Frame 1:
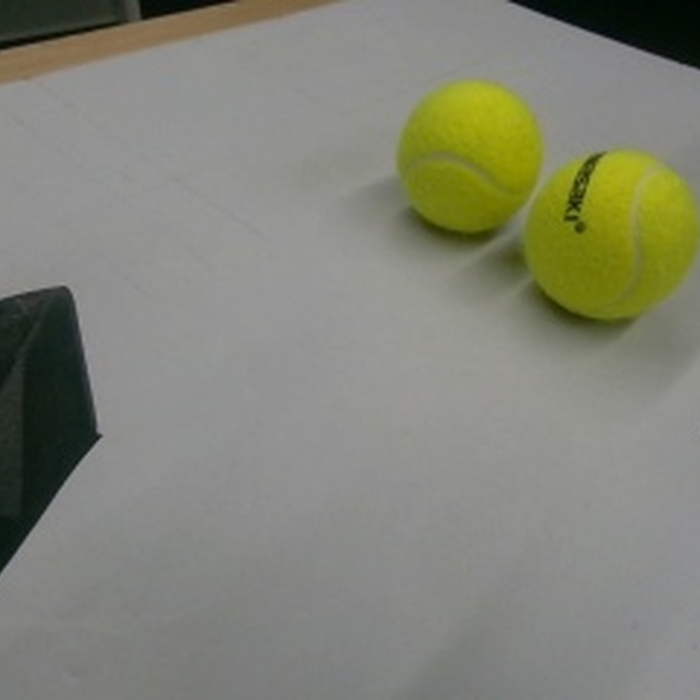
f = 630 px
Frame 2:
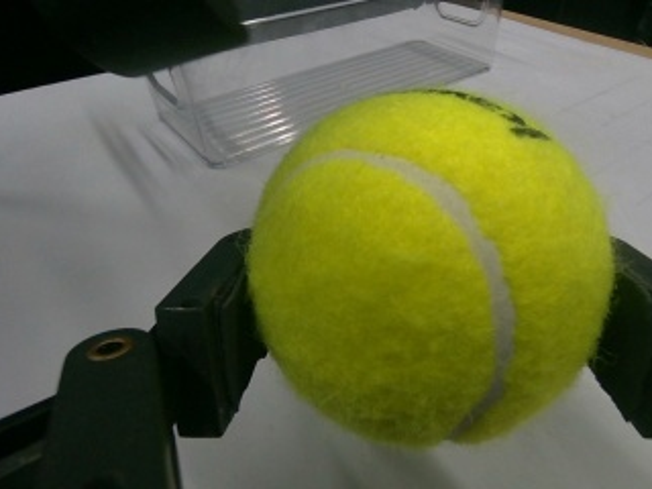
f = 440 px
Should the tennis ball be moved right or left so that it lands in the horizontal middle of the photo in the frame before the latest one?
left
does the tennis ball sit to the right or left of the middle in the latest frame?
right
